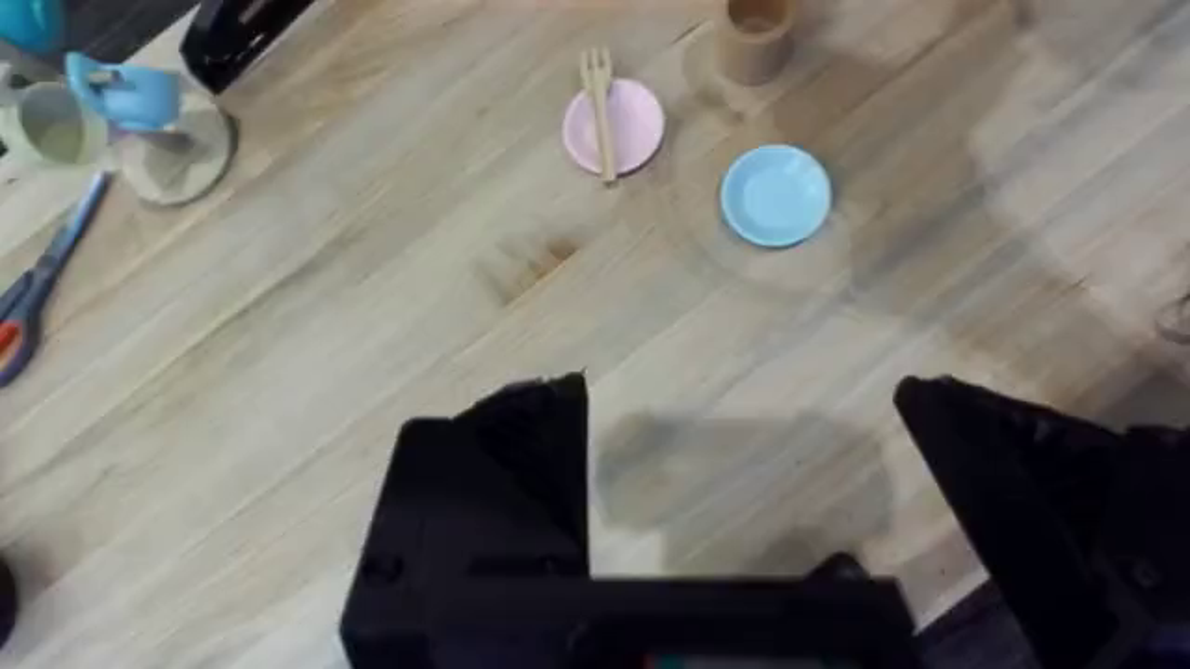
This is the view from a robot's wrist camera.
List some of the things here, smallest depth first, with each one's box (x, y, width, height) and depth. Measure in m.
- white cup: [0, 63, 110, 102]; 0.452 m
- wooden cup: [716, 0, 78, 85]; 0.474 m
- light blue cup: [65, 52, 115, 80]; 0.475 m
- blue plate: [720, 145, 113, 102]; 0.507 m
- pink plate: [563, 78, 101, 97]; 0.531 m
- wooden fork: [580, 46, 37, 138]; 0.545 m

